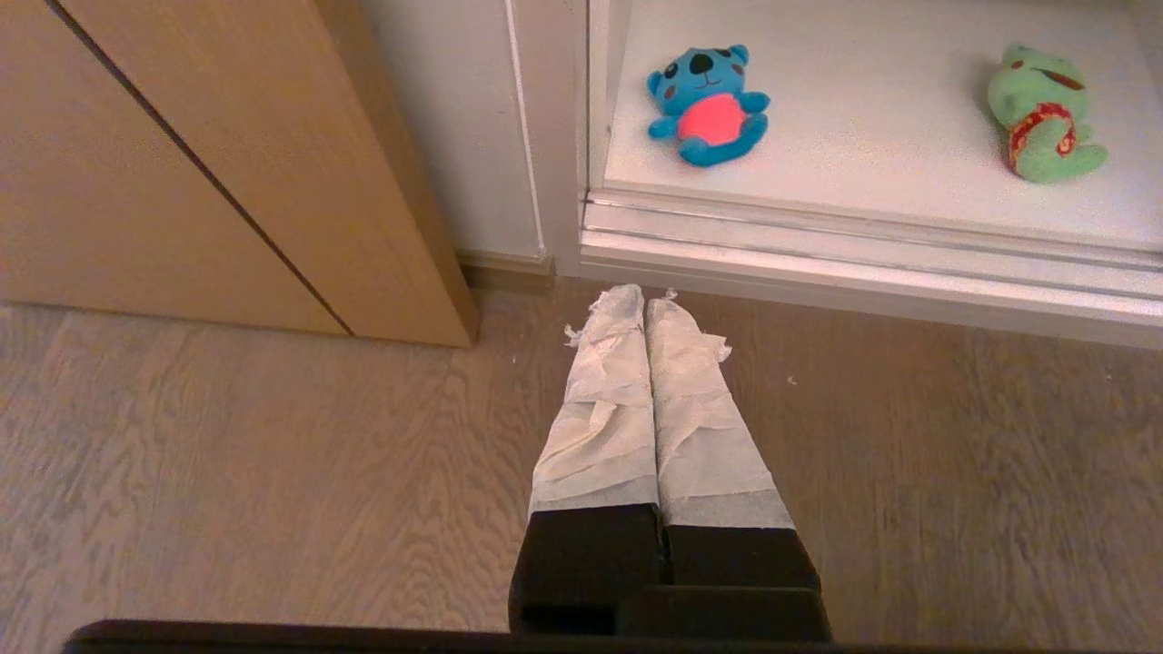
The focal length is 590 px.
Which object has the greater depth, the green frog plush or the brown panelling at <260, 75>?
green frog plush

longest dimension the green frog plush
Measure in millimeters. Just the number.
187

